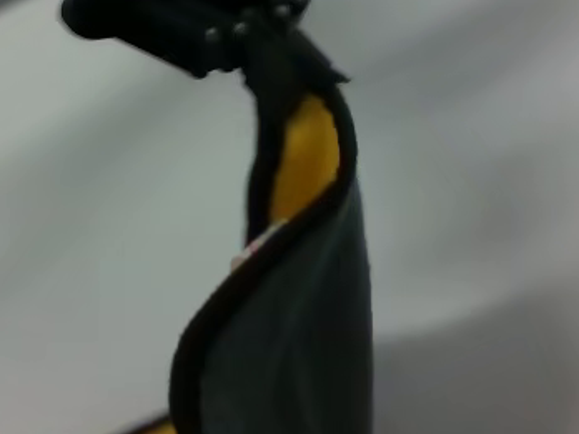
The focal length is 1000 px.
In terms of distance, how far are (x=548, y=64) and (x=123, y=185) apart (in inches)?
8.55

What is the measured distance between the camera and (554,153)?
446 mm

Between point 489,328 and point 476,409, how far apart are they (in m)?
0.036

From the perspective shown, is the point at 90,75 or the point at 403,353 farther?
the point at 90,75

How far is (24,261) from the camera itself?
1.631ft

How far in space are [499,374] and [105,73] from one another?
0.318 metres

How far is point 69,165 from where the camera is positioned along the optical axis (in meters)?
0.541

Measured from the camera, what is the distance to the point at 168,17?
12.25 inches

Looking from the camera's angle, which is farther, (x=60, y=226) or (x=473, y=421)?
(x=60, y=226)

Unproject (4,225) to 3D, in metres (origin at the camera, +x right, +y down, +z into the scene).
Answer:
(-0.150, 0.005, 0.522)

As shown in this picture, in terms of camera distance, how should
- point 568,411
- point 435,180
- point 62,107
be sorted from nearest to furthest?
point 568,411
point 435,180
point 62,107

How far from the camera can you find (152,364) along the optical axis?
42.7cm

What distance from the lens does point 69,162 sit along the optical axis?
544 mm

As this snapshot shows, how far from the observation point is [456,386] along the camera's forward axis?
1.245 ft

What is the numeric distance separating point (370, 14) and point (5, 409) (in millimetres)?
286

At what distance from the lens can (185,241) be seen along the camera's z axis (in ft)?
1.552

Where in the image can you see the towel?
(313,333)

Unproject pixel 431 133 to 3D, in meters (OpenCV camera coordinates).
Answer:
(0.066, -0.039, 0.477)
